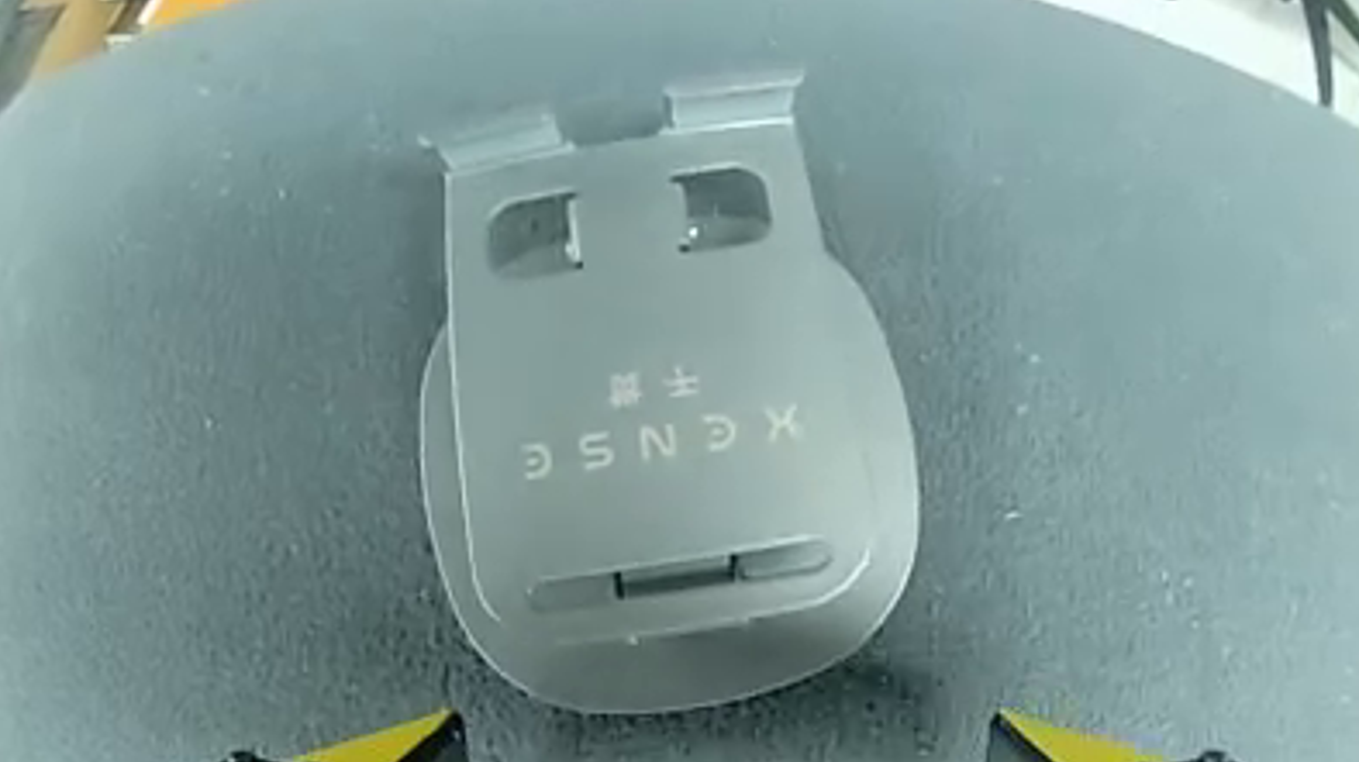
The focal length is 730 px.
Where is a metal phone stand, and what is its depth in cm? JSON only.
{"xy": [667, 436], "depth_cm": 10.4}
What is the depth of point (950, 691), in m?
0.124
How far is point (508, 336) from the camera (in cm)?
10.4
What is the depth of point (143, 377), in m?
0.125
